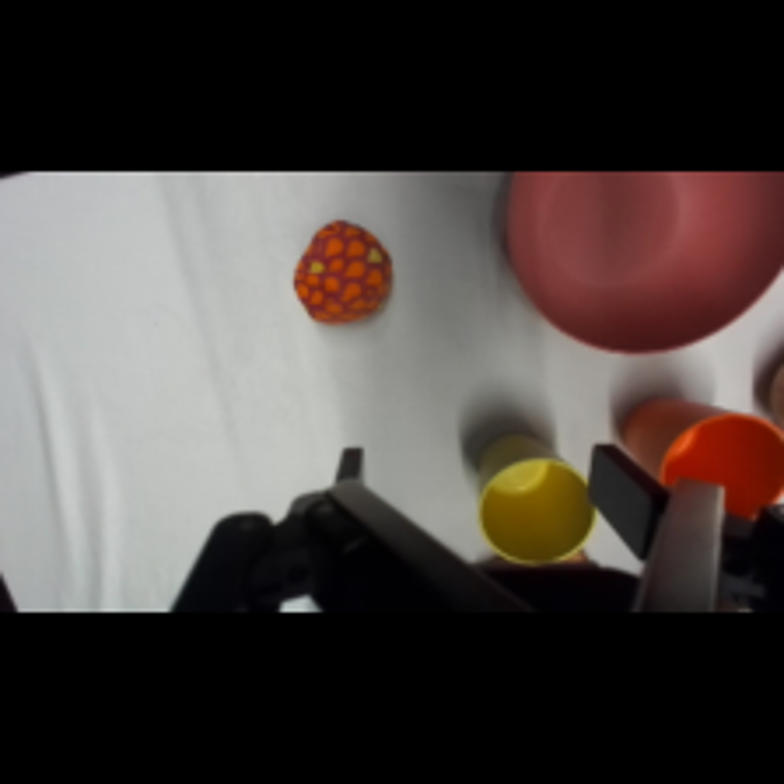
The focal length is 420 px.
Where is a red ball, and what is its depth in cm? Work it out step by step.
Pixel: (341, 271)
Edge pixels: (322, 323), (367, 232)
Span in pixels = √((367 − 322)² + (323 − 232)²) = 102 px
Real span ≈ 7.0 cm
Depth = focal length × real span / span in pixels = 420 × 7.0 / 102 = 28.8 cm
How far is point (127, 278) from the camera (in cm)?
34.7
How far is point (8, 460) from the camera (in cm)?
39.4
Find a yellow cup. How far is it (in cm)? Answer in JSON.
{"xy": [537, 502], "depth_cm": 34.3}
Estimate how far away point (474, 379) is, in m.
0.347
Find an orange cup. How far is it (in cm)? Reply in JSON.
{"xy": [726, 460], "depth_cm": 31.3}
